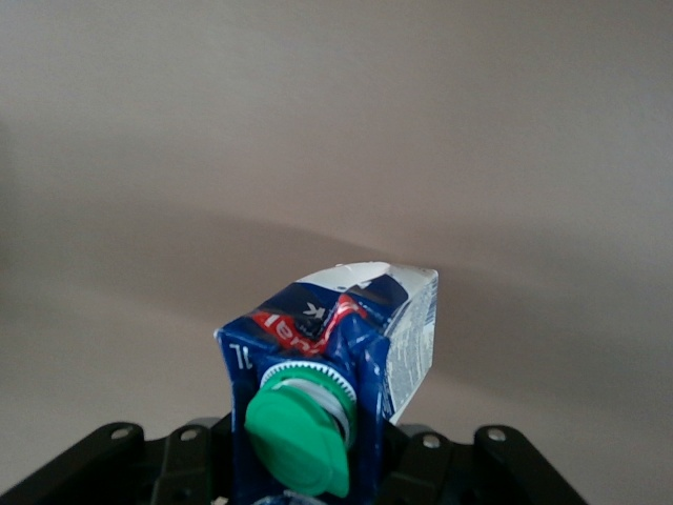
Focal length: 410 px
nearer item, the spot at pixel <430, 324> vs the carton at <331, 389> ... carton at <331, 389>
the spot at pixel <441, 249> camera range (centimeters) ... 33.6
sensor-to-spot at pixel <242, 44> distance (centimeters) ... 31.5
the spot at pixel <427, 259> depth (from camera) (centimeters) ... 33.9
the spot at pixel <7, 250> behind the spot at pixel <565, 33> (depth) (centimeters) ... 11.1
